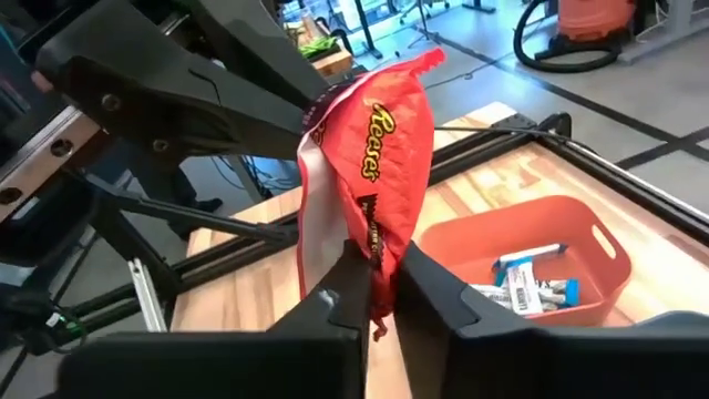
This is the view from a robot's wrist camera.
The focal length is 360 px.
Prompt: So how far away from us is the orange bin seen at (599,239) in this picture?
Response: 0.401 metres.

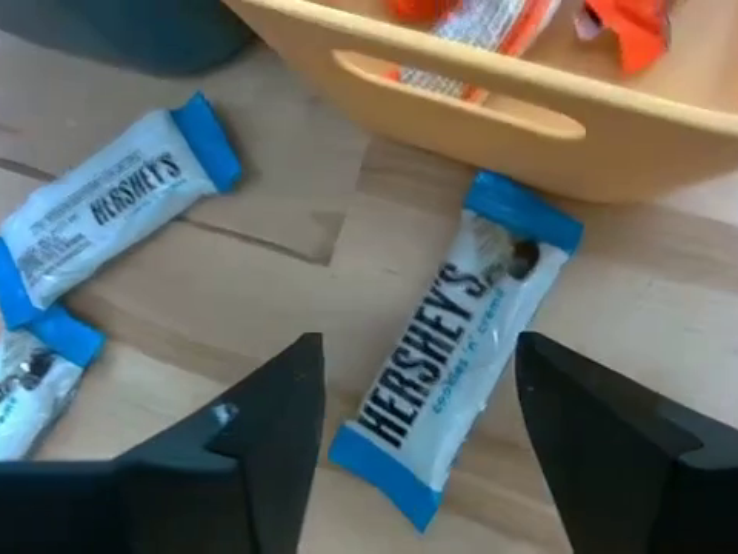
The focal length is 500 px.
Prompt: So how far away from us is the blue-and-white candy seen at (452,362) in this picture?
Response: 0.138 metres.

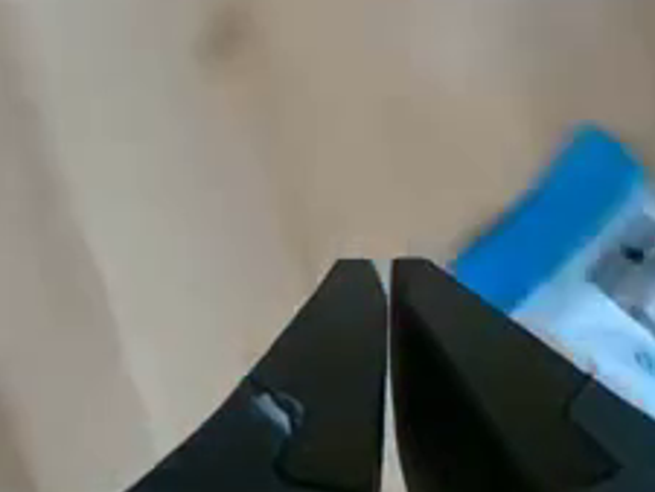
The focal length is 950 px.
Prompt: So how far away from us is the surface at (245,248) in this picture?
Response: 0.178 metres.

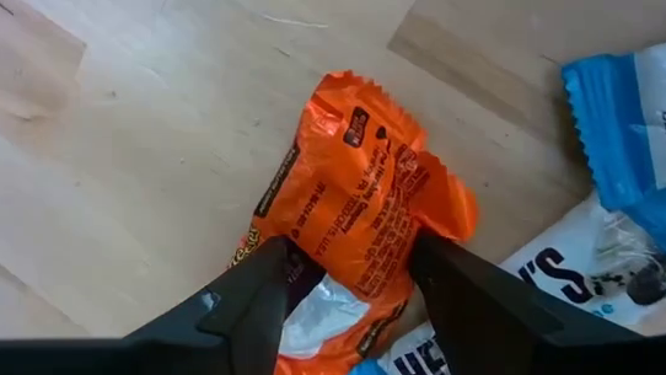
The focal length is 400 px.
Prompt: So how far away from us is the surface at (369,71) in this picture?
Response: 0.103 metres.

